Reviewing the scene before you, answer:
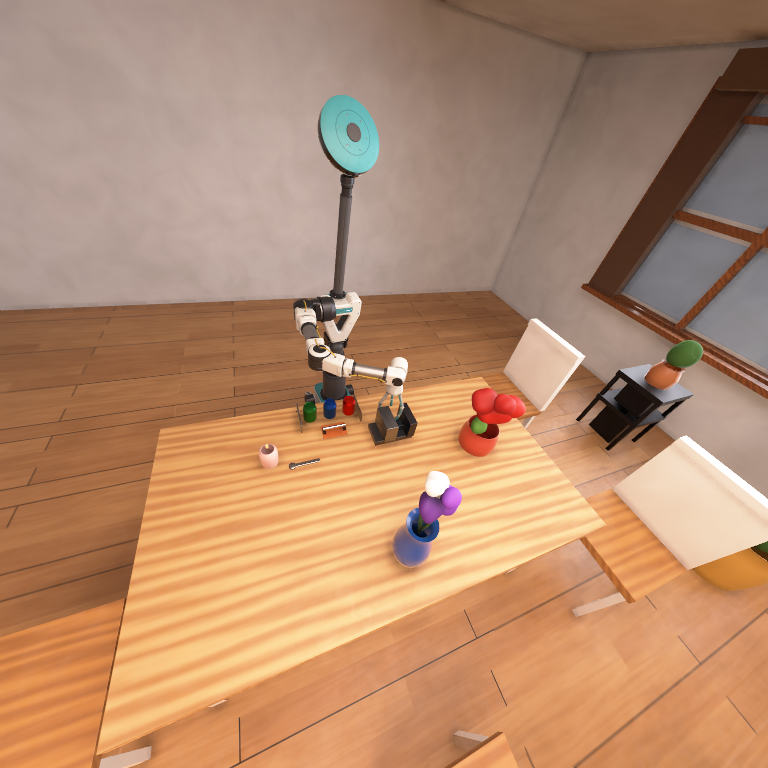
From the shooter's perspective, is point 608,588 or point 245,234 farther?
point 245,234

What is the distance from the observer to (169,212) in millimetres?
2862

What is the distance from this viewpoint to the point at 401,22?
2537 millimetres

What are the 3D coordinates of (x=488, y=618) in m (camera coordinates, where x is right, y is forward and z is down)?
(0.581, 1.646, 1.303)

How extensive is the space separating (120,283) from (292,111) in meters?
2.439

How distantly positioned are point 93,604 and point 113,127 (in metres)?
3.369

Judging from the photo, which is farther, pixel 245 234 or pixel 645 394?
pixel 245 234

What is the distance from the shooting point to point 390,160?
3.200 meters

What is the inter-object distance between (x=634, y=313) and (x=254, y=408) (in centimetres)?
368.6

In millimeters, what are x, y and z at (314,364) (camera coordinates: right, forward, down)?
(-299, 1275, -84)

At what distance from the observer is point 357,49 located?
2556 millimetres

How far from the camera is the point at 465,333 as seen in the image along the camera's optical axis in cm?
384.1

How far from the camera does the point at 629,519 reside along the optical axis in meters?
1.676

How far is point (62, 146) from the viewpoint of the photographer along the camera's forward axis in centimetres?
236.1

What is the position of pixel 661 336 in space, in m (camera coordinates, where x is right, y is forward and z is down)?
(2.718, 2.901, -0.465)

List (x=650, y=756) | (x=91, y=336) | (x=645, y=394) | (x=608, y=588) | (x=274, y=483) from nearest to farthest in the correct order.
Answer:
1. (x=274, y=483)
2. (x=650, y=756)
3. (x=608, y=588)
4. (x=645, y=394)
5. (x=91, y=336)

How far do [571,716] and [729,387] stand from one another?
9.164 ft

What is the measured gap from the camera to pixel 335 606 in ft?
3.183

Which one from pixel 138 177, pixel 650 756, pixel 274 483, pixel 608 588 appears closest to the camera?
pixel 274 483

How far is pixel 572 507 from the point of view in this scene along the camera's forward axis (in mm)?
1355

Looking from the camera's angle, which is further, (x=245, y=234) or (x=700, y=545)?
(x=245, y=234)

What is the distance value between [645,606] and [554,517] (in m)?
1.235

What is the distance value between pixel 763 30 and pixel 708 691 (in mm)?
4085
